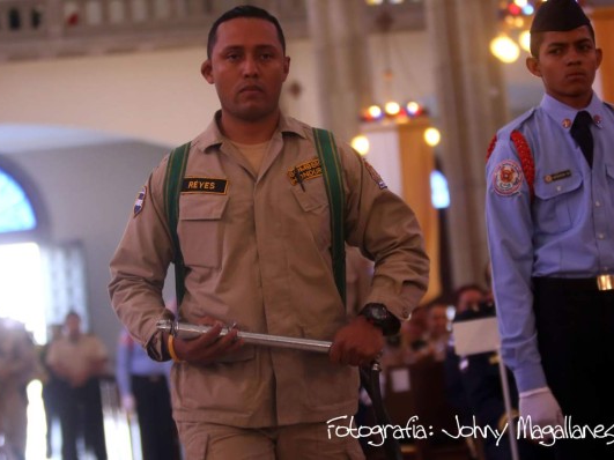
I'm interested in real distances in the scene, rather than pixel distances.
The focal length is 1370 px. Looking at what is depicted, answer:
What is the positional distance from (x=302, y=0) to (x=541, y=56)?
54.8 feet

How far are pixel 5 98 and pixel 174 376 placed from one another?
1784cm

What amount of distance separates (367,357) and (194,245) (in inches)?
21.5

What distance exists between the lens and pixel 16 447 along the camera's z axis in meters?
14.6

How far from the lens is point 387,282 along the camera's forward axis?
3.52m

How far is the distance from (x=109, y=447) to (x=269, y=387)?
14298mm

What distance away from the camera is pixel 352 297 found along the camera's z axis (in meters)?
8.10

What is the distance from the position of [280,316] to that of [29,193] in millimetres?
22487

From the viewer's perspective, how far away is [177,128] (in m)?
20.7

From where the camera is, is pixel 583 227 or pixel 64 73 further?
pixel 64 73

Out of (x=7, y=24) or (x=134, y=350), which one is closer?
(x=134, y=350)

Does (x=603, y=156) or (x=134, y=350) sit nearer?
(x=603, y=156)

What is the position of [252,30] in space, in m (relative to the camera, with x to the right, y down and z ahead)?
(-0.14, -0.52, 3.54)

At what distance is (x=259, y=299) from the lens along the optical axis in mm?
3439

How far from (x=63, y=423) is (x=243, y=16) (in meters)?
11.9

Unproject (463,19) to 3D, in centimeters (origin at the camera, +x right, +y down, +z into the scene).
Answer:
(189, -255, 1660)

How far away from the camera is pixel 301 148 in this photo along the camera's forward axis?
3.62 meters

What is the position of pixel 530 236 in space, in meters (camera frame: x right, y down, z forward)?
(0.60, 0.02, 3.72)

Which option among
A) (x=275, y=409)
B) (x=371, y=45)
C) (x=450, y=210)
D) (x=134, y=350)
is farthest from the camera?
(x=371, y=45)

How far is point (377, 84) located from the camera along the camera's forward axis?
20182 millimetres

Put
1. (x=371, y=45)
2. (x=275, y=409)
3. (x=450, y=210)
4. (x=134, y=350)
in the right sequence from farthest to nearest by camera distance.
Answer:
(x=371, y=45) → (x=450, y=210) → (x=134, y=350) → (x=275, y=409)

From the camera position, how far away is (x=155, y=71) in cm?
2068

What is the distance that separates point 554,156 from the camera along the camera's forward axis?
12.4ft
